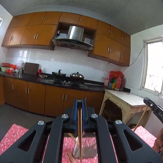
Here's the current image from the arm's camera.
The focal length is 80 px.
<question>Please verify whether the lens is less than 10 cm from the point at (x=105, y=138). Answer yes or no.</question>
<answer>Yes</answer>
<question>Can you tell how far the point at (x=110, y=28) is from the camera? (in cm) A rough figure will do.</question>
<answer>152 cm</answer>
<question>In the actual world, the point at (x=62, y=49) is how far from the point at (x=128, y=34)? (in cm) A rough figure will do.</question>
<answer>192 cm</answer>
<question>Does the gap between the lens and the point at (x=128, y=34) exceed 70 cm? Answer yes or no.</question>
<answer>Yes</answer>
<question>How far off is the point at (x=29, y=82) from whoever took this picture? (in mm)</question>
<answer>1193 mm</answer>
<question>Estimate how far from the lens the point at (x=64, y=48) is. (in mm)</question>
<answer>1751 mm</answer>
